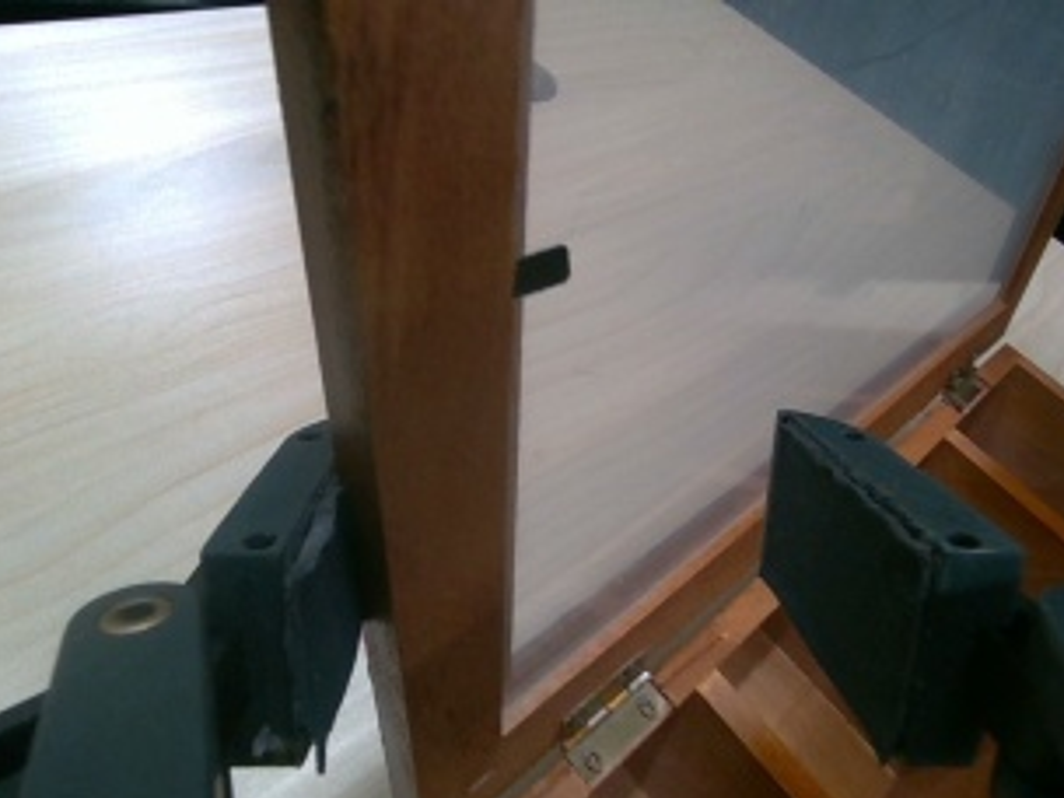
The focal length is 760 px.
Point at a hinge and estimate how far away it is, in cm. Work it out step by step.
Location: (628, 708)
Edges: (593, 703), (635, 745)
Apparent span = √((635 - 593)² + (745 - 703)²) = 59 px
True span ≈ 1.1 cm
Depth = focal length × true span / apparent span = 760 × 1.1 / 59 = 14.2 cm
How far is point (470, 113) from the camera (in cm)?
6.2
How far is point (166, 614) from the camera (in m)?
0.06
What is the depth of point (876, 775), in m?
0.21
